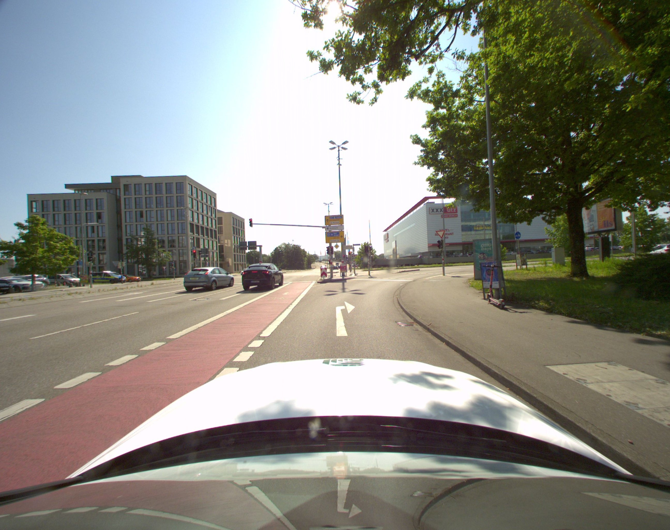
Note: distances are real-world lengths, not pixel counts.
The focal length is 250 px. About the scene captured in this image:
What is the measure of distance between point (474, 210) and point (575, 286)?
26.8 ft

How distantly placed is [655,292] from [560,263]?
46.4ft

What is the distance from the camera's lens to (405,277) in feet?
73.2

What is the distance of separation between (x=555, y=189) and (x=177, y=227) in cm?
7617

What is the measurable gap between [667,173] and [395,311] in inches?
589

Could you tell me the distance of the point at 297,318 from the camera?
729cm

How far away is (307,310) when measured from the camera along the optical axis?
8.58 m

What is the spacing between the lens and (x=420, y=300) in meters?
9.26

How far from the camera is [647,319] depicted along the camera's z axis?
4.73 m

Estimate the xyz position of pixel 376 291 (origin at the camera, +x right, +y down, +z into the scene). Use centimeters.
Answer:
(194, 146, 1333)

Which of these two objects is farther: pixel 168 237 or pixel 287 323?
pixel 168 237

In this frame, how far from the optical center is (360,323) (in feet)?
21.3

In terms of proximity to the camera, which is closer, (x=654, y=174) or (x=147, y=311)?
(x=147, y=311)

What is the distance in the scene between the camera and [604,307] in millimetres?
5718

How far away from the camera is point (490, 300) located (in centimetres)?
770

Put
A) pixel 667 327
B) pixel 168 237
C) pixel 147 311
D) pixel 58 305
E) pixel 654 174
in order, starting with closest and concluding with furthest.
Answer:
pixel 667 327 → pixel 147 311 → pixel 58 305 → pixel 654 174 → pixel 168 237

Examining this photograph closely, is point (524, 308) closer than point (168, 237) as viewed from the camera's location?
Yes

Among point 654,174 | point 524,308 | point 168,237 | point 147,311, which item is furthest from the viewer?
point 168,237

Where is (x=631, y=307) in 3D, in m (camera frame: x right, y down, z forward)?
(6.49, 0.95, 5.56)

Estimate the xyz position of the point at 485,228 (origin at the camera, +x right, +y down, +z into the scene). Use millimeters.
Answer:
(32036, -7491, 55010)

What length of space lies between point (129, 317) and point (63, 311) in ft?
12.8

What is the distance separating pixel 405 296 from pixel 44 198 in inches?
3859

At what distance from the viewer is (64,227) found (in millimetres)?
65098
